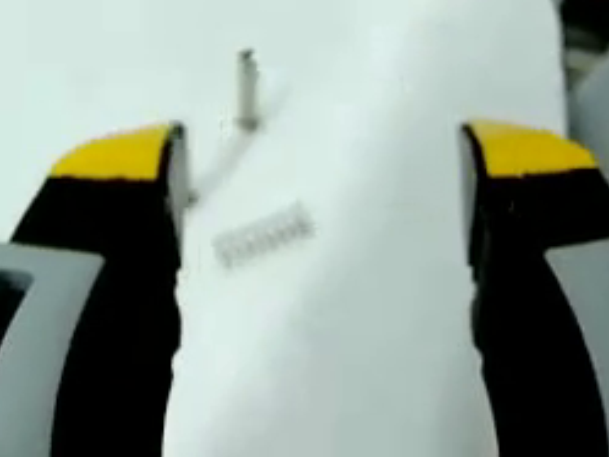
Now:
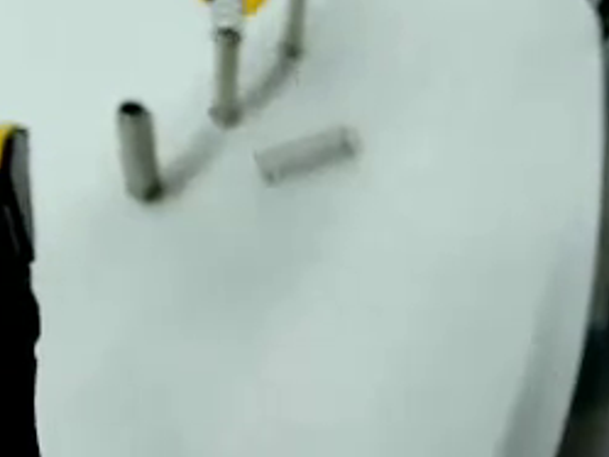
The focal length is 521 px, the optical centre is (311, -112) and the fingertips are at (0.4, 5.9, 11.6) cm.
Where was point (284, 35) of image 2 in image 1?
[241, 109]
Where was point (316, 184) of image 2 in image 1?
[271, 266]
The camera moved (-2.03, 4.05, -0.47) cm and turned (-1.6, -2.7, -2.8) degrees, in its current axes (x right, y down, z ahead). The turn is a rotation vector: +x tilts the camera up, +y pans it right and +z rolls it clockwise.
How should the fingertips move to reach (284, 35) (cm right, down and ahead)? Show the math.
Match in image 1: (241, 109)
Lens distortion: too large to triangulate
Estimated depth ≈ 31.9 cm
Right of the camera ≈ -1.7 cm
Down from the camera ≈ 9.3 cm
Offset = (right, down, depth) − fingertips = (-1.7, 9.3, 31.9) − (0.4, 5.9, 11.6) = (-2.1, 3.4, 20.3) cm
Would the fingertips close on that exact spot? no
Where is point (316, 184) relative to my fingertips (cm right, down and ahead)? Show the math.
Match in image 1: (271, 266)
Lens distortion: too large to triangulate
Estimated depth ≈ 22.3 cm
Right of the camera ≈ 0.2 cm
Down from the camera ≈ 14.3 cm
Offset = (right, down, depth) − fingertips = (0.2, 14.3, 22.3) − (0.4, 5.9, 11.6) = (-0.2, 8.4, 10.7) cm
Would the fingertips close on that exact spot? no
